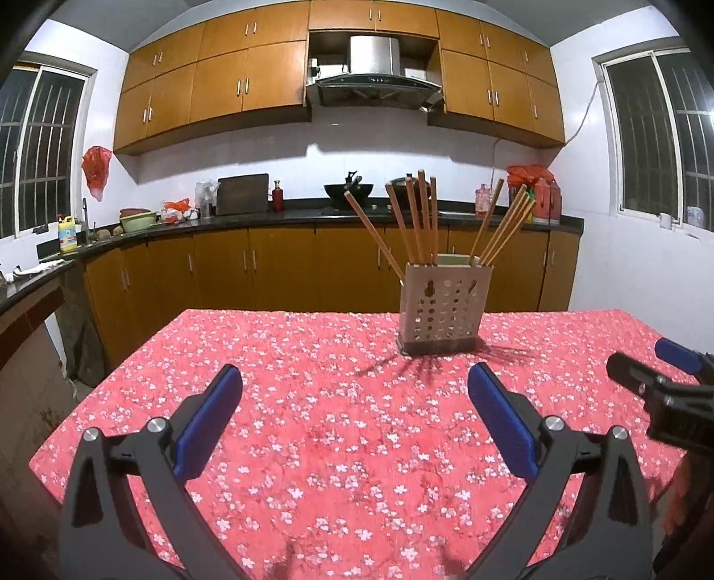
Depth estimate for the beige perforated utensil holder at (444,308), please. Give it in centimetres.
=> about 38.9 centimeters
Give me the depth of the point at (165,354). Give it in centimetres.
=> about 37.4 centimeters
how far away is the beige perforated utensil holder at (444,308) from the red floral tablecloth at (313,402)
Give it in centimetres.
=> about 22.6 centimeters
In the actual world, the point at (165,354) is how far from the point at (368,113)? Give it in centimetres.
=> about 204.5 centimeters
